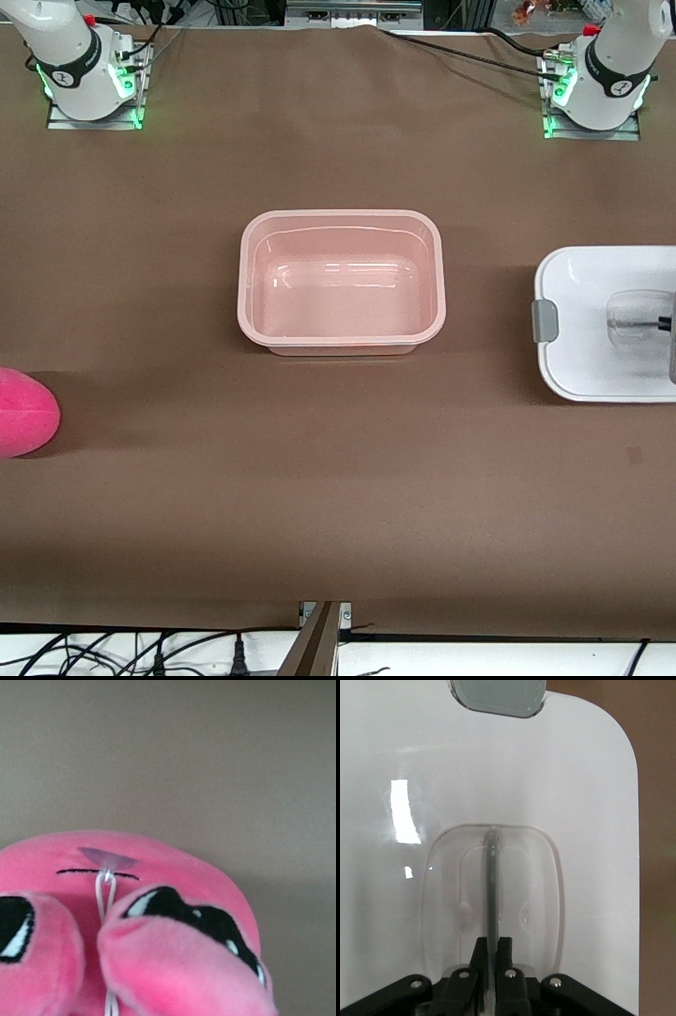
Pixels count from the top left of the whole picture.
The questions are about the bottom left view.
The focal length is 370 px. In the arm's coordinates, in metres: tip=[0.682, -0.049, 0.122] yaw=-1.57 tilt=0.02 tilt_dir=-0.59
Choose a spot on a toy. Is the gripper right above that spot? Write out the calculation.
Toy: at (103, 967)
Going straight down, the gripper lands at: (117, 1015)
Offset right in the picture ≈ -0.002 m
Offset up in the picture ≈ 0.037 m
Picture right, in the arm's axes = (cos(yaw), sin(yaw)) = (cos(-1.57), sin(-1.57)) = (0.001, -1.000)
Picture up, in the arm's axes = (-sin(yaw), cos(yaw)) = (1.000, 0.001)
Move = offset right × picture right + offset up × picture up = -0.002 × (0.001, -1.000) + 0.037 × (1.000, 0.001) = (0.037, 0.002) m
New position = tip + move = (0.682, -0.049) + (0.037, 0.002) = (0.719, -0.047) m
Distance to move = √(0.037² + 0.002²) = 0.037 m
Lined up (within 0.02 m)? 0.037 ≥ 0.02, so no
